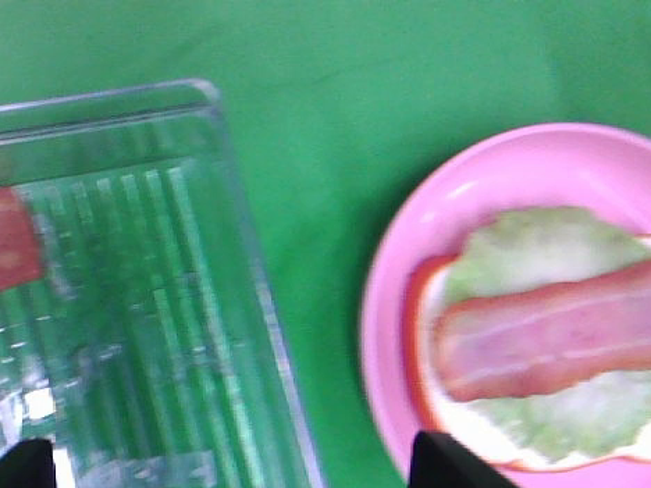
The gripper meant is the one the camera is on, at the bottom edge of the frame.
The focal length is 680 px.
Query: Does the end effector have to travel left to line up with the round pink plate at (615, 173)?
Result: no
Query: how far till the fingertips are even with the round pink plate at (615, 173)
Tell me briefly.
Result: Roughly 225 millimeters ahead of the tips.
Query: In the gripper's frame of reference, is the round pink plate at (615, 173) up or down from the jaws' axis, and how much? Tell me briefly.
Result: Nudge it 13 millimeters up.
